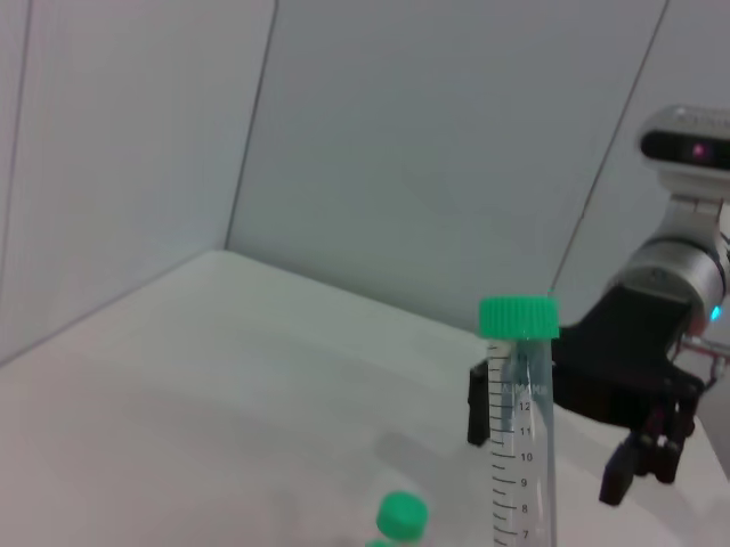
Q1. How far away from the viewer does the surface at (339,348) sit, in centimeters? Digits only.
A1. 68.5

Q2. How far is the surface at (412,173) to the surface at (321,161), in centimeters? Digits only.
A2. 10.4

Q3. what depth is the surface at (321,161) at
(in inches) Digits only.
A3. 30.6

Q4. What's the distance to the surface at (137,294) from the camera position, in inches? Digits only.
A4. 26.0

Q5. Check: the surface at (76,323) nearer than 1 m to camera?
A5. Yes

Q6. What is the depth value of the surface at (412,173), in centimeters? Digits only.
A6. 75.8

